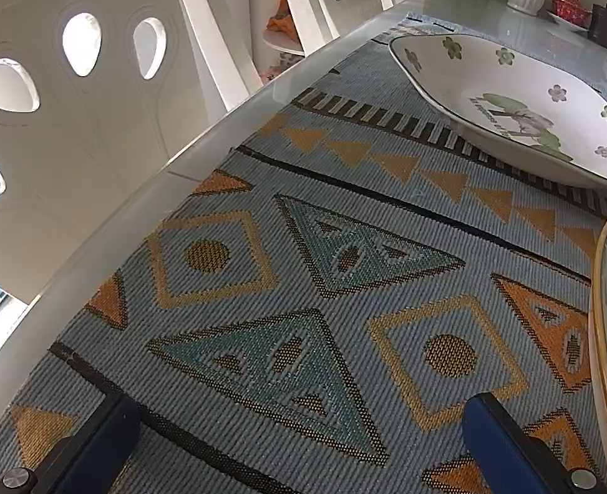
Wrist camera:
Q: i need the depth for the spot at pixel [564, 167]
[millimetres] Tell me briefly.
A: About 151 millimetres from the camera.
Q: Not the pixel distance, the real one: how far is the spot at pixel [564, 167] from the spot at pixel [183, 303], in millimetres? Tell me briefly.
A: About 180 millimetres apart.
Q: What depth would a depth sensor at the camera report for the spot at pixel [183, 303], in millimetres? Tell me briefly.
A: 133 millimetres or so.
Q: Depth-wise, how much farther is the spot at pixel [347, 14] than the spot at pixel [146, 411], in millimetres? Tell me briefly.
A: About 404 millimetres further away.
